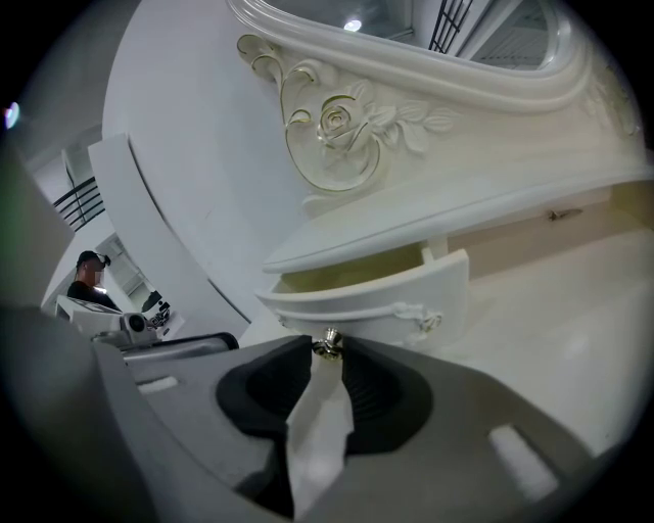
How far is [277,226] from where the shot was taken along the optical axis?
1.102 feet

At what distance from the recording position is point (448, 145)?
0.402 ft

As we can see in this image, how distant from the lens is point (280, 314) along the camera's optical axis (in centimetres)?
12.7

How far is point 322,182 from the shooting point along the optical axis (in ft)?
0.667

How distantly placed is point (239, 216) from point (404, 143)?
1.269 feet

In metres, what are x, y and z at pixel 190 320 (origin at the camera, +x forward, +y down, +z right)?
(0.626, 0.308, -0.724)

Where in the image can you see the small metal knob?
(329, 340)

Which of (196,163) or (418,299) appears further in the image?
(196,163)

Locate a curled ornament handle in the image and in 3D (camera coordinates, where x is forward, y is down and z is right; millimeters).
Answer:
(421,319), at (84, 36, 58)

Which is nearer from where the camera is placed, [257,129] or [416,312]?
[416,312]

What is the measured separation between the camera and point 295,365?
8.2 cm

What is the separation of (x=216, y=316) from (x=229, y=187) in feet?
2.509

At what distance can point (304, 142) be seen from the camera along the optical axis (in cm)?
17.9

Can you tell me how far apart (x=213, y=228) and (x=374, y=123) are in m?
0.535

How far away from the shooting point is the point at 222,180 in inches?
12.20

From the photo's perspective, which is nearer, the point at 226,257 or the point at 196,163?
the point at 196,163

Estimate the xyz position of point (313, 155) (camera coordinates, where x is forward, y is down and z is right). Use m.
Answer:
(0.188, -0.148, -0.020)

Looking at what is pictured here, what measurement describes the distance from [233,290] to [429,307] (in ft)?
2.674

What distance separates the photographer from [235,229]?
39.8cm
